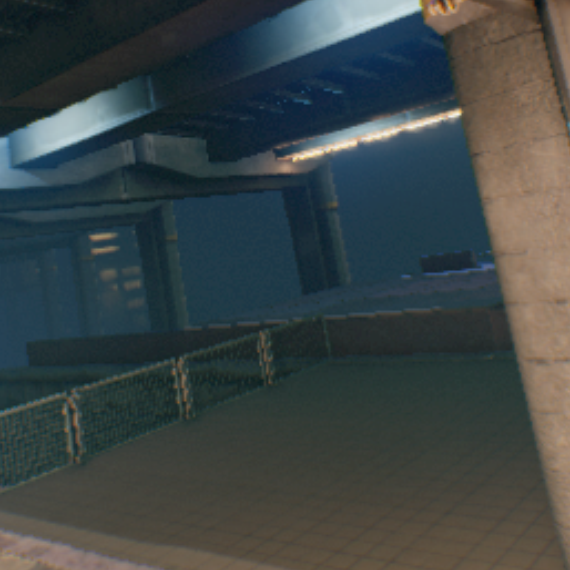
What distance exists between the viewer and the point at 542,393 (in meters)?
5.72

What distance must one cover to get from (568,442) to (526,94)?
8.29 ft

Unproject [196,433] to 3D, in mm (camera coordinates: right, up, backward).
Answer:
(-1595, -2423, -13154)

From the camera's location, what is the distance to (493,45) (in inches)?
211

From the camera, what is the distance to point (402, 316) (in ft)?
55.8

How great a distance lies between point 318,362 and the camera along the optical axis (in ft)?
58.7

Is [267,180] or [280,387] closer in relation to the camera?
[280,387]

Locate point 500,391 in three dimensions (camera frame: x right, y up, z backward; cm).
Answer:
(349, -157, -1271)

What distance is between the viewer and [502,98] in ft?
17.7

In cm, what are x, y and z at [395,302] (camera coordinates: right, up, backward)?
(419, -38, -2865)

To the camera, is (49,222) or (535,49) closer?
(535,49)

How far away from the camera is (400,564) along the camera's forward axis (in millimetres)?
7193

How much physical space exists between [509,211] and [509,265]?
0.41m

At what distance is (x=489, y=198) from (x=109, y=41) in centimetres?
1107

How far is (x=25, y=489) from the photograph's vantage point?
11.4 meters

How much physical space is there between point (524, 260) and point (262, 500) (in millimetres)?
5100

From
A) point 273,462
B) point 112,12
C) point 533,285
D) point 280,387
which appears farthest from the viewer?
point 280,387

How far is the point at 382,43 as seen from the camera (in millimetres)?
18033

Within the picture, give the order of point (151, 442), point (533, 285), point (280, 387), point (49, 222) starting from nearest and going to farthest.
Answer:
point (533, 285), point (151, 442), point (280, 387), point (49, 222)

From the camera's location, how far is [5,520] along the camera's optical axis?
10133 millimetres

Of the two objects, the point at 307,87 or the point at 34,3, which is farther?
the point at 307,87

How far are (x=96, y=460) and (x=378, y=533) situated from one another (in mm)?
6084

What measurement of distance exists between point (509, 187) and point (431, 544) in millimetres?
3678
